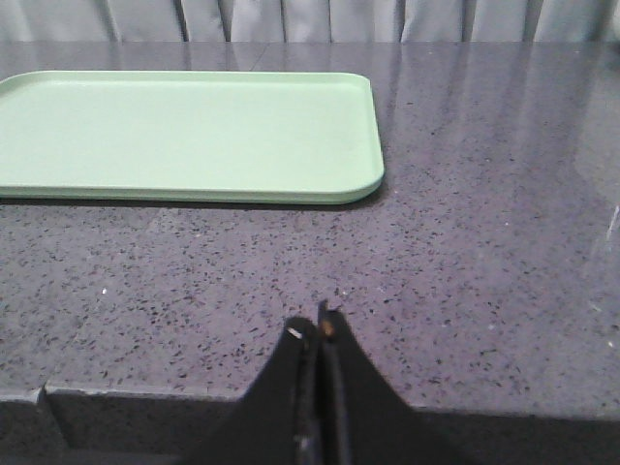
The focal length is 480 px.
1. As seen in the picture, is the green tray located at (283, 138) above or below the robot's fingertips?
Above.
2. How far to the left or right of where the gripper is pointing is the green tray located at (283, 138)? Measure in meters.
0.024 to the left
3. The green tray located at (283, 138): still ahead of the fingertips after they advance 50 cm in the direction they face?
No.
